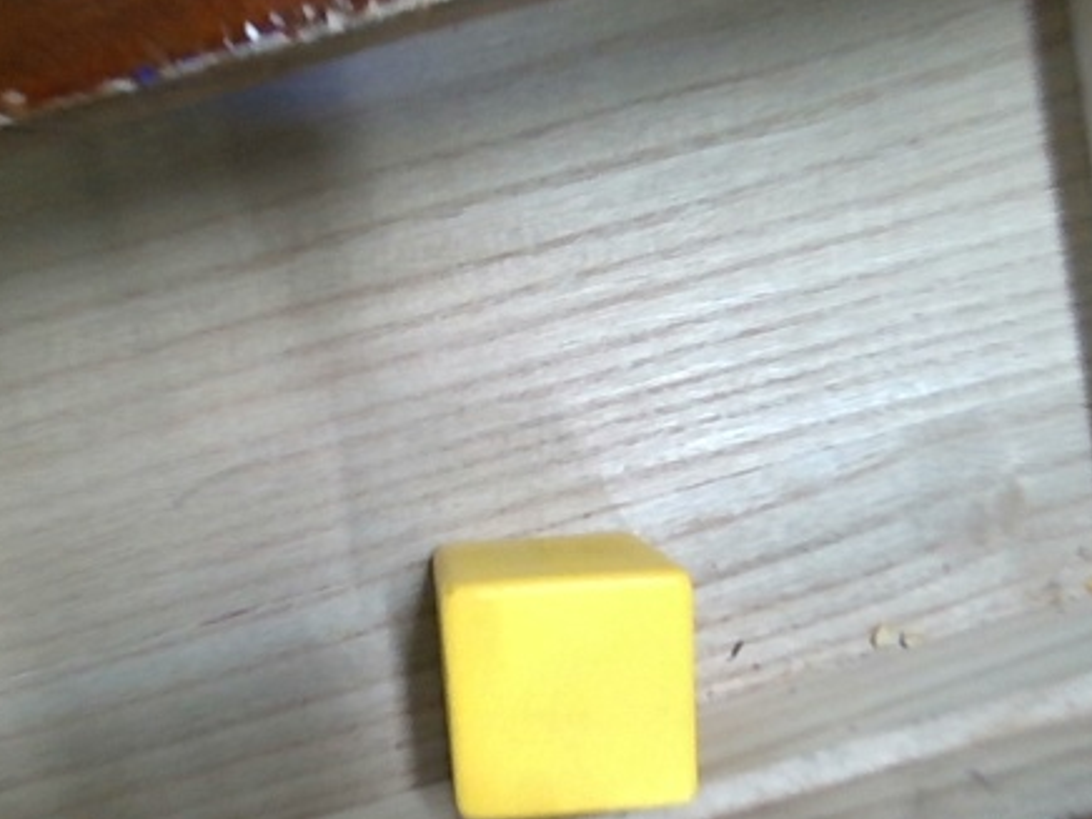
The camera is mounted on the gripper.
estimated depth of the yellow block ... 186 mm
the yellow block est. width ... 48 mm
